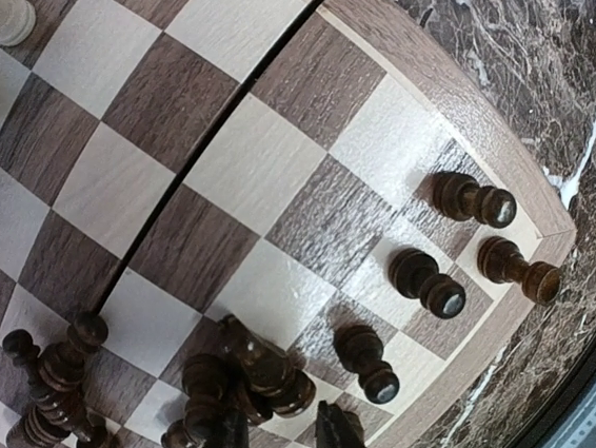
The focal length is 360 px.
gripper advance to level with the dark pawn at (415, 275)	25 mm
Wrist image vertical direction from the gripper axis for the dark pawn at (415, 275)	Up
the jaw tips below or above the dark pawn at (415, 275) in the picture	Below
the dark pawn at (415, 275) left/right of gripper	Right
